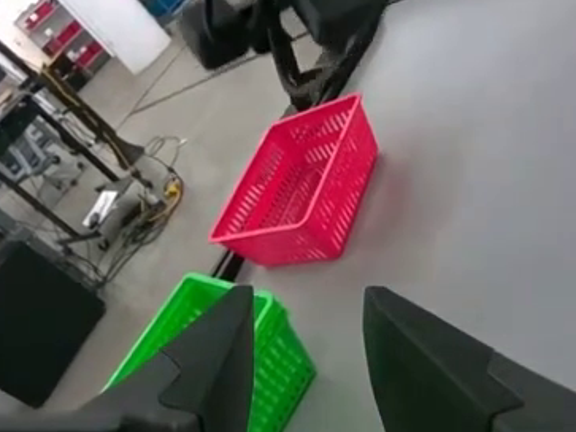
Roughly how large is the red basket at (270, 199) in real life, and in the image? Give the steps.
Actual size ≈ 16.8 cm
Edge pixels: (265, 264), (350, 95)
Apparent size = √((350 - 265)² + (264 - 95)²) = 189 px
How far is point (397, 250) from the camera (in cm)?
38.3
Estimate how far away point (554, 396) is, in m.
0.062
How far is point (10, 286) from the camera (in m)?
2.404
